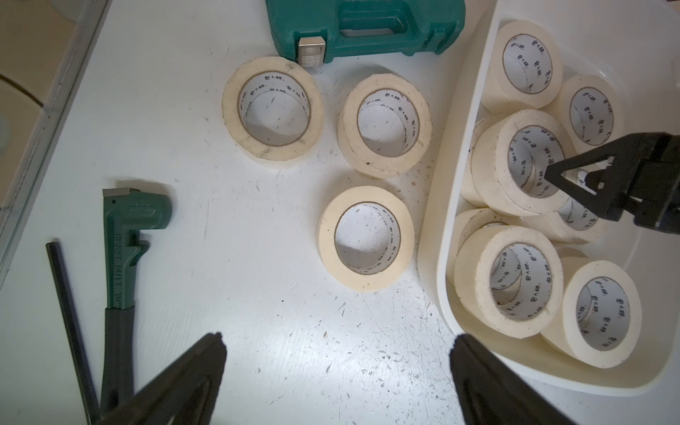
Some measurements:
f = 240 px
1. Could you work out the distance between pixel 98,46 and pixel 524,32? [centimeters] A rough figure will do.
54
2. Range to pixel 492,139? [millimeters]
275
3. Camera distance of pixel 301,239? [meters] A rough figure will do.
0.30
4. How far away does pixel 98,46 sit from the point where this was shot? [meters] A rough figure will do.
0.27
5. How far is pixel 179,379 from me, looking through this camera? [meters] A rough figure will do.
0.07
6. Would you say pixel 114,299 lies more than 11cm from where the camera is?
Yes.
